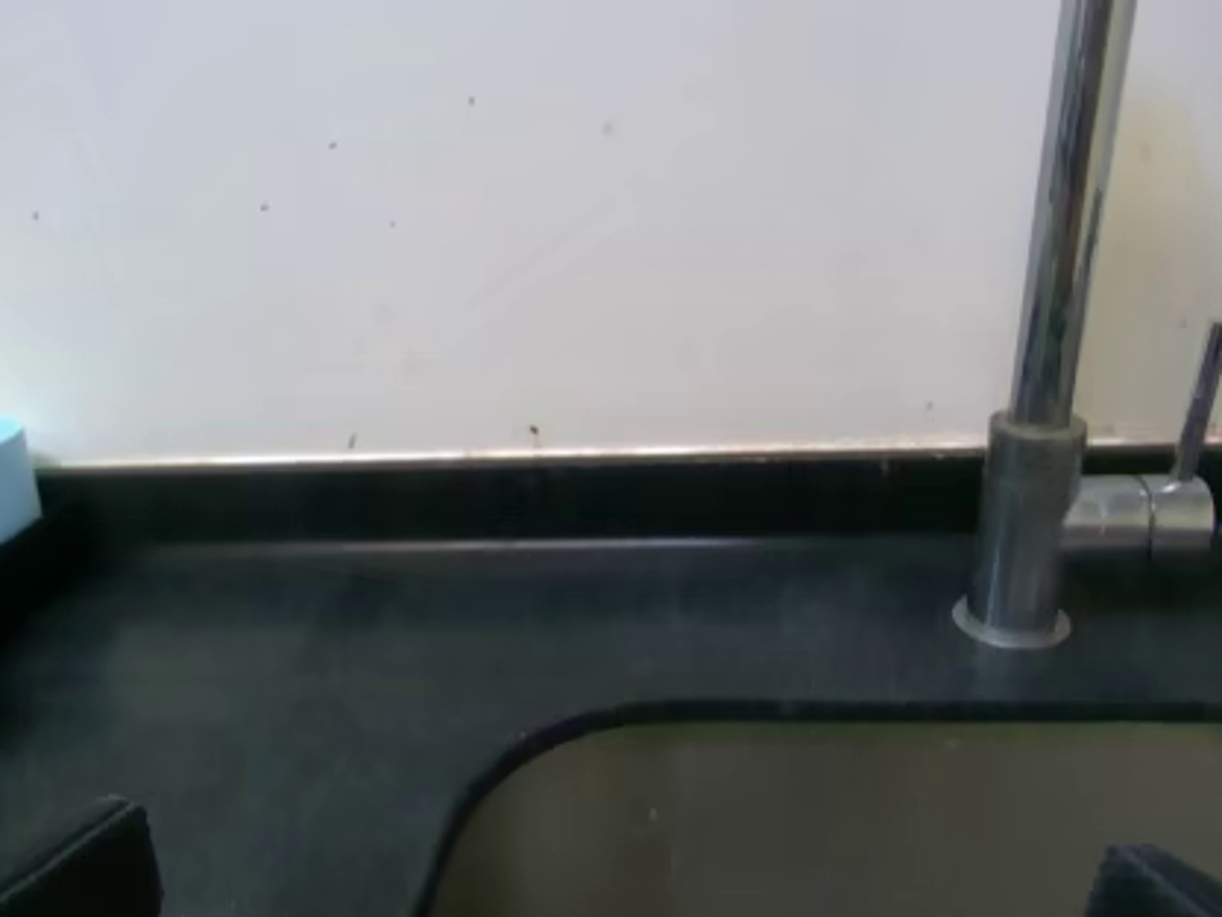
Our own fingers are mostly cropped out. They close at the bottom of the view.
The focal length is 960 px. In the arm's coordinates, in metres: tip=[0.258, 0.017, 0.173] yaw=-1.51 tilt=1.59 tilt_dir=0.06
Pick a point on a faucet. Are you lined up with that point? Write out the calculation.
Faucet: pixel (1050, 323)
Going straight down, the gripper lands: below the picture
Error right in the picture ≈ 0.155 m
Error up in the picture ≈ 0.298 m
Picture right, in the arm's axes = (cos(yaw), sin(yaw)) = (cos(-1.51), sin(-1.51)) = (0.061, -0.998)
Picture up, in the arm's axes = (-sin(yaw), cos(yaw)) = (0.998, 0.061)
Move = error right × picture right + error up × picture up = 0.155 × (0.061, -0.998) + 0.298 × (0.998, 0.061) = (0.307, -0.137) m
Target = tip + move = (0.258, 0.017) + (0.307, -0.137) = (0.565, -0.120) m
Length of the move = √(0.307² + (-0.137)²) = 0.336 m
Lined up (within 0.02 m)? 0.336 ≥ 0.02, so no
